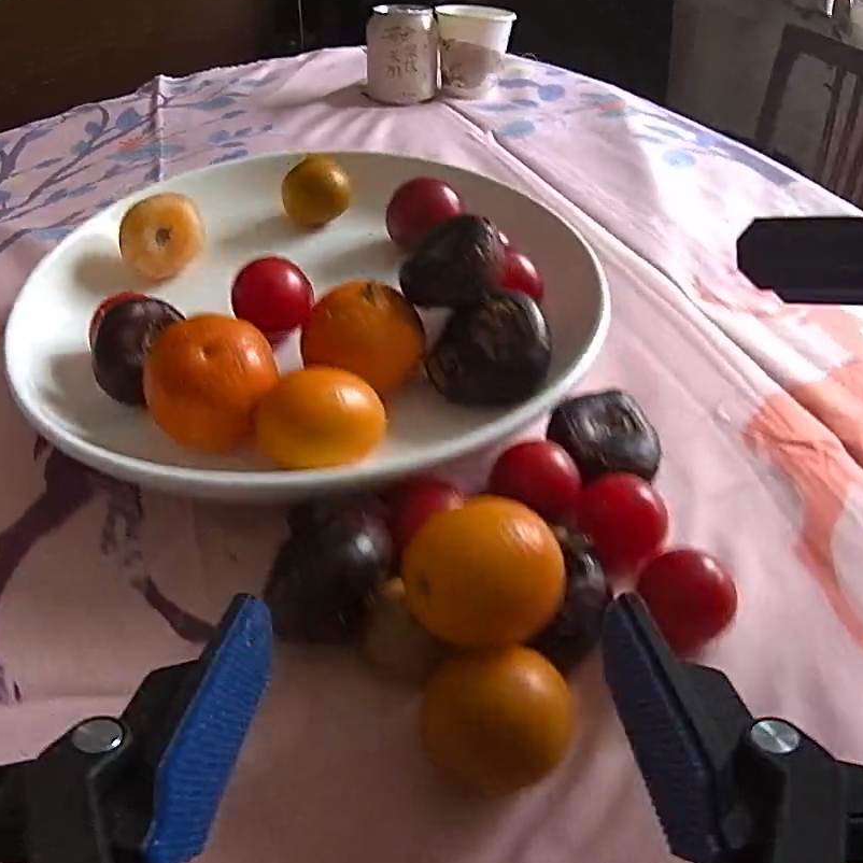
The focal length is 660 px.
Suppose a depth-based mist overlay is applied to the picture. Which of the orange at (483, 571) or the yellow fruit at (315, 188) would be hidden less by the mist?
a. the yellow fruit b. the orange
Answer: b.
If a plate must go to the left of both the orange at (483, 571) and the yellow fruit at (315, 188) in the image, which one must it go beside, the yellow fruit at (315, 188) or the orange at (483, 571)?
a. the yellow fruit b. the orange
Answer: a.
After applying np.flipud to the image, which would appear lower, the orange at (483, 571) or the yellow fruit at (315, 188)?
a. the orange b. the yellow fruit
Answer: b.
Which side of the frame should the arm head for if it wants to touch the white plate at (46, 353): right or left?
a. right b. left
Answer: b.
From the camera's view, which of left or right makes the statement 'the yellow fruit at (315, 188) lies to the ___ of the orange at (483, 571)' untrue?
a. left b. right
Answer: b.
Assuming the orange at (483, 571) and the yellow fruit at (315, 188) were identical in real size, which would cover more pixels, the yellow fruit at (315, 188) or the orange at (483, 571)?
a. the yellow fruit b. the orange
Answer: b.
